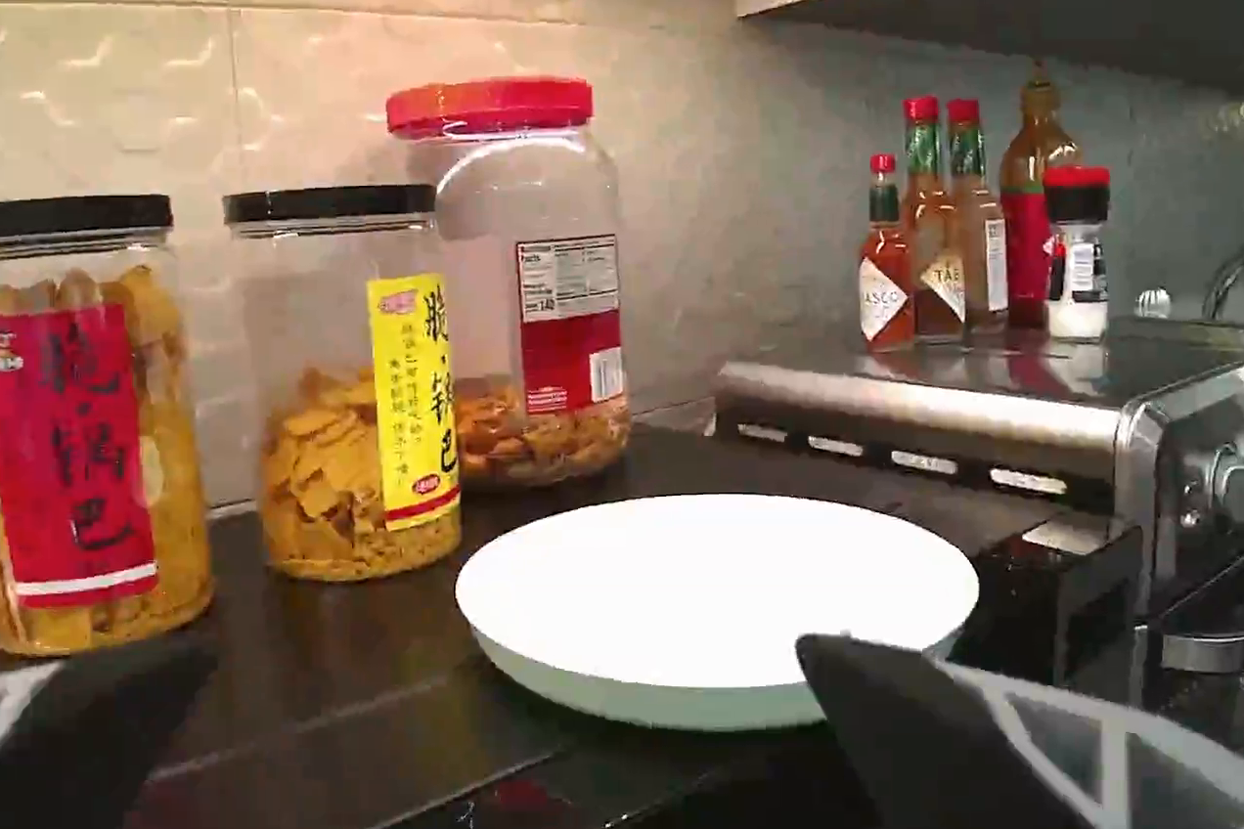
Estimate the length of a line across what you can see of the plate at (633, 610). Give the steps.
True size ≈ 16.5 cm
Edge pixels: (463, 612), (970, 612)
Size in pixels = 970 − 463 = 507 px
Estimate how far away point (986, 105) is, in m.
0.993
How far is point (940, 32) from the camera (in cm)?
87.6
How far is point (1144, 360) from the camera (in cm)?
55.6
